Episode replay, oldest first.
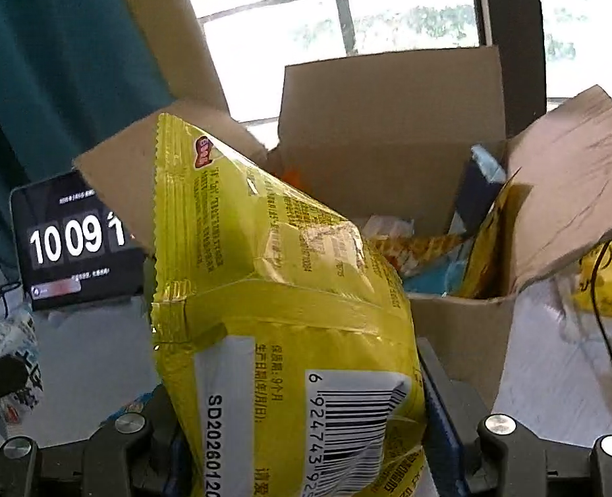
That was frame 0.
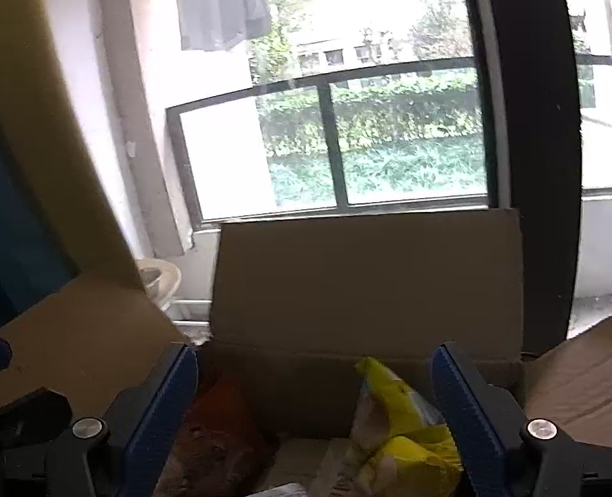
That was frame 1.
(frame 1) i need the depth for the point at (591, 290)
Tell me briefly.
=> The camera is separated from the point at (591, 290) by 65.0in.
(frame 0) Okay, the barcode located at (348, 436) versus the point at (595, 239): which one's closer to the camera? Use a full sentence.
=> From the camera's viewpoint, the closer of the barcode located at (348, 436) and the point at (595, 239) is the barcode located at (348, 436).
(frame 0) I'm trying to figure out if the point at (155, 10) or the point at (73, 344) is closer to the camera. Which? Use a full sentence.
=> Of the point at (155, 10) and the point at (73, 344), the one in front from the camera's view is the point at (155, 10).
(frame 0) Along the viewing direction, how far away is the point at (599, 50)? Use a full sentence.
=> Along the camera's viewing axis, the point at (599, 50) is 55.6in out.
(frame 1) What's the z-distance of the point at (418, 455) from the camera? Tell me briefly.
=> The depth of the point at (418, 455) is 7.6in.
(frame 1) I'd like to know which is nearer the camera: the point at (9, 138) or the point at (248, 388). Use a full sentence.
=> From the camera's viewpoint, the closer of the point at (9, 138) and the point at (248, 388) is the point at (9, 138).
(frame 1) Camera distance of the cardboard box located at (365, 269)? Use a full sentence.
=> The range from the camera to the cardboard box located at (365, 269) is 12.5in.
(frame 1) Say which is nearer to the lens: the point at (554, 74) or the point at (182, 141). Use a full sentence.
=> In the comparison between the point at (554, 74) and the point at (182, 141), the closer to the camera is the point at (554, 74).
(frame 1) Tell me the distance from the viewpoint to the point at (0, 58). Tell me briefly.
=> The depth of the point at (0, 58) is 8.6in.
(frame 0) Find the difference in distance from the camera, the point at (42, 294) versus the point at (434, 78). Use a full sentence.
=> The camera's distance to the point at (42, 294) is greater than its distance to the point at (434, 78) by 3.2in.
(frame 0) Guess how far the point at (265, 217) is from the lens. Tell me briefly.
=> The depth of the point at (265, 217) is 3.3in.
